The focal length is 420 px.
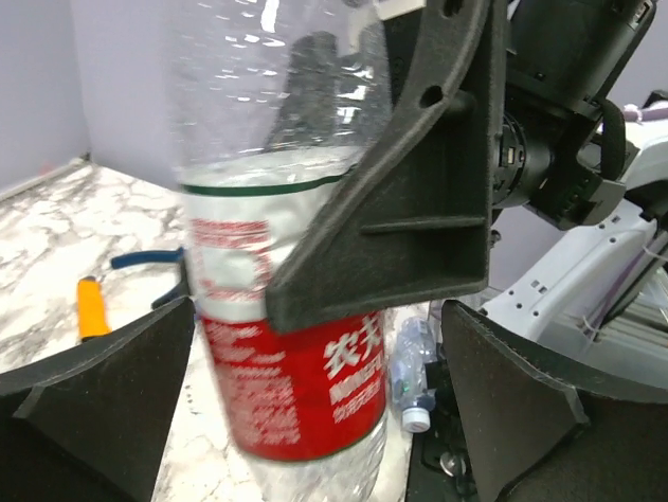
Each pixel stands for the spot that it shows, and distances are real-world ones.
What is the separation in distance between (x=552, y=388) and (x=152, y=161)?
0.89 m

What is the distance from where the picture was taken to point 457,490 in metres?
0.45

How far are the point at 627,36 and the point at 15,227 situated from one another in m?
0.77

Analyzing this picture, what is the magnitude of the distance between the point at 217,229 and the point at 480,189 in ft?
0.28

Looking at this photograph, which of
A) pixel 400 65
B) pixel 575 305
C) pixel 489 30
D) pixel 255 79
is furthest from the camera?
pixel 575 305

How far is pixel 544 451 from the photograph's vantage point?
77 mm

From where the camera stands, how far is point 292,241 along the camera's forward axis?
111mm

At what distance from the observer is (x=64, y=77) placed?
2.448 ft

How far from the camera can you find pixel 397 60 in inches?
6.26

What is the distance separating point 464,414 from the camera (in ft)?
0.41

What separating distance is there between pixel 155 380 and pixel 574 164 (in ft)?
0.78

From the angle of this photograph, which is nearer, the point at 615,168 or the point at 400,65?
the point at 400,65

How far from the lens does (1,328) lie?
491 mm

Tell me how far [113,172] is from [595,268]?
824 mm

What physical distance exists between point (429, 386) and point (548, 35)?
424 mm

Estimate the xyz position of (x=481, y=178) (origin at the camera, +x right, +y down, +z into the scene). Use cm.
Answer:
(4.8, -2.4, 13.5)

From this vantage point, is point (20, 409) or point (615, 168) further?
point (615, 168)

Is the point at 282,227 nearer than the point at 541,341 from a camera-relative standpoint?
Yes

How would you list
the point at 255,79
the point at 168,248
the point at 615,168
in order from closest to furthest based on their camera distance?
the point at 255,79 < the point at 615,168 < the point at 168,248

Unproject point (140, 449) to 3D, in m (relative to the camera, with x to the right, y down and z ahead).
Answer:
(-0.052, 0.053, 0.109)

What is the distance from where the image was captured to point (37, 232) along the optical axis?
2.080 feet

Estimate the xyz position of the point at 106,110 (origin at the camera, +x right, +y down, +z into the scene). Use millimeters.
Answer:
(-442, -273, 805)

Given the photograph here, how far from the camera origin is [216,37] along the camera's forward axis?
0.334 ft
